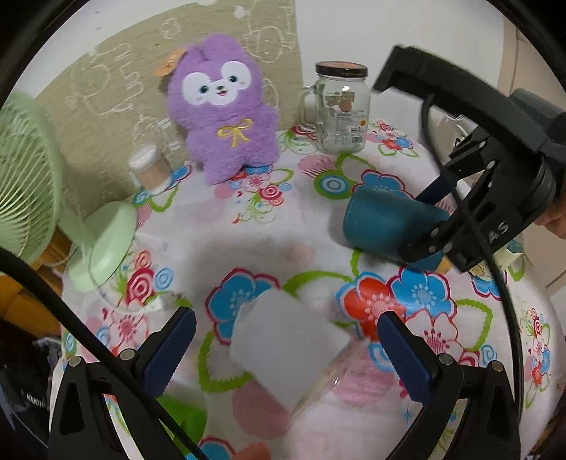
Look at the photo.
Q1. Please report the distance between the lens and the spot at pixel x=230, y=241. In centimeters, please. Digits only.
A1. 24.1

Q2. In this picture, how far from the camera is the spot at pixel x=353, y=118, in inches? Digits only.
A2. 10.0

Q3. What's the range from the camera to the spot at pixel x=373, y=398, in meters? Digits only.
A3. 0.138

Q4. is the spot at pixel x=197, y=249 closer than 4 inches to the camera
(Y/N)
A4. N.

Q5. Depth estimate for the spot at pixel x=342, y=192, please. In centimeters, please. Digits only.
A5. 26.5

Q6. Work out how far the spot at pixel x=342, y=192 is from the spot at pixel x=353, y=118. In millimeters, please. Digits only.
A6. 111

